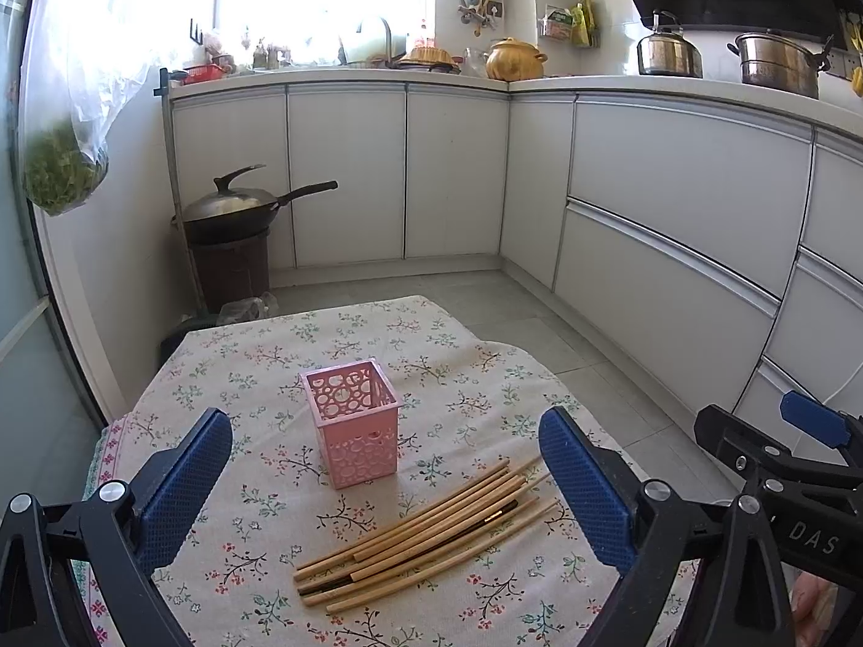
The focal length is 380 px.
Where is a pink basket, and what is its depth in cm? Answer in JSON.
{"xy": [351, 400], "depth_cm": 38.6}
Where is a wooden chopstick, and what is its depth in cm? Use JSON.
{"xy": [488, 542], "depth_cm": 28.2}
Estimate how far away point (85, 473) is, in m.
0.34
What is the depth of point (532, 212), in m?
1.24
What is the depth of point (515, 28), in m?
1.44
